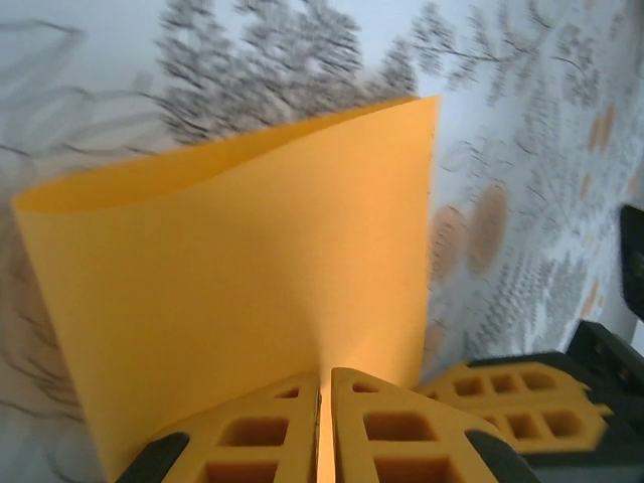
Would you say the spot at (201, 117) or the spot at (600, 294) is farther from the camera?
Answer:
the spot at (600, 294)
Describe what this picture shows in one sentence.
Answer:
A folded piece of yellow-orange paper stands in front of an orange and black gripper, over a pale cloth printed with grey plants and orange-brown shapes.
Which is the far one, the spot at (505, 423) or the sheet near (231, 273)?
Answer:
the spot at (505, 423)
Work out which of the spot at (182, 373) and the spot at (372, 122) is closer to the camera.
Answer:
the spot at (182, 373)
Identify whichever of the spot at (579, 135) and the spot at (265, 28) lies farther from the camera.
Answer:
the spot at (579, 135)
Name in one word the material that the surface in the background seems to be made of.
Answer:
Fabric
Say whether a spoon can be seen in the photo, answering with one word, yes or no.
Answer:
No
